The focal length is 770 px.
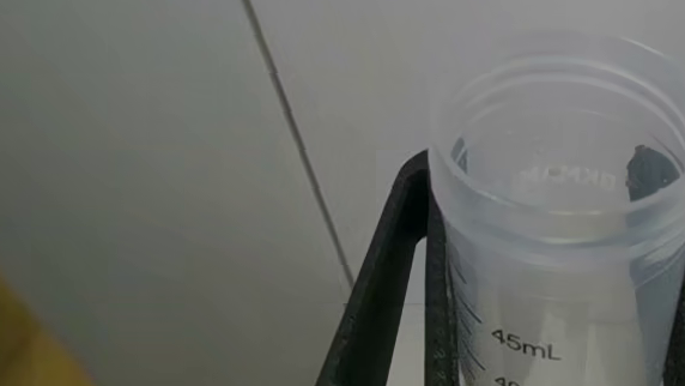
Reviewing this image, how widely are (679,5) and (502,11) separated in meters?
0.080

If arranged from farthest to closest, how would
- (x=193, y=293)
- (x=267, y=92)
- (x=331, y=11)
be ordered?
(x=193, y=293) > (x=267, y=92) > (x=331, y=11)

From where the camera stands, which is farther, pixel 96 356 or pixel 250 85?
pixel 96 356

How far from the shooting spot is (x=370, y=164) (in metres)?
0.466

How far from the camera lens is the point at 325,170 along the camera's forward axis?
488 mm

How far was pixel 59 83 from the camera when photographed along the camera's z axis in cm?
54.3

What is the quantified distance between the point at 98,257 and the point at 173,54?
0.970 feet

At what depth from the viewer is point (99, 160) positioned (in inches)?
23.55

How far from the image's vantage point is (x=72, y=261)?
0.740 m

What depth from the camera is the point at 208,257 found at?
634mm

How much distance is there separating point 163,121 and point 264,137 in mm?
75

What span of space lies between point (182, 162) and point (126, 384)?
0.443m

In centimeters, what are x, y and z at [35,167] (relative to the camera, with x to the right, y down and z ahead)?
(-23.1, -2.0, 64.6)

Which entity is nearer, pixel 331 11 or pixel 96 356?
pixel 331 11

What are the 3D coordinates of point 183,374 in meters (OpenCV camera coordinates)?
(-0.156, 0.185, 0.830)

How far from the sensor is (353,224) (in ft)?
1.698

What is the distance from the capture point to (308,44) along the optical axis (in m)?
0.416
